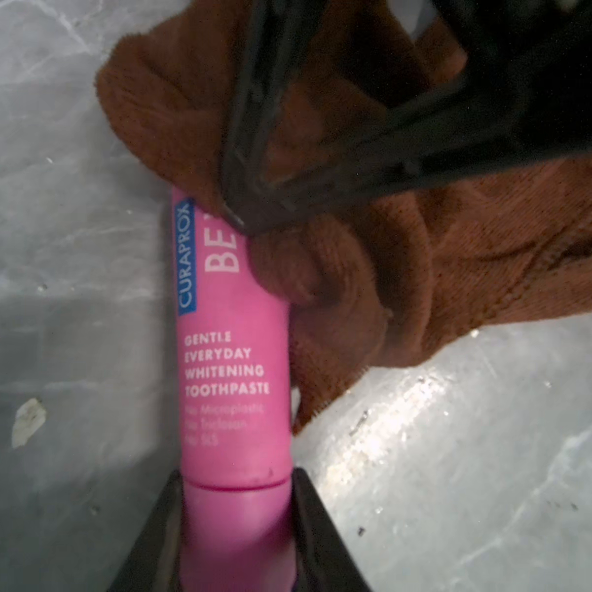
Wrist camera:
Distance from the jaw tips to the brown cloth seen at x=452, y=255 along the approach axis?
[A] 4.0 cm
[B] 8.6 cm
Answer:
A
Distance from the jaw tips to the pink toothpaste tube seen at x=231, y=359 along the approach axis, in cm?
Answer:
0.7 cm.
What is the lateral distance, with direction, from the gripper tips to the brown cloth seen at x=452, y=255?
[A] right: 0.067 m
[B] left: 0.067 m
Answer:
A
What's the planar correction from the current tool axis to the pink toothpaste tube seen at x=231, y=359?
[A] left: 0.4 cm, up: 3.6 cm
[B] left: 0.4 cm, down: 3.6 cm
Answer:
A
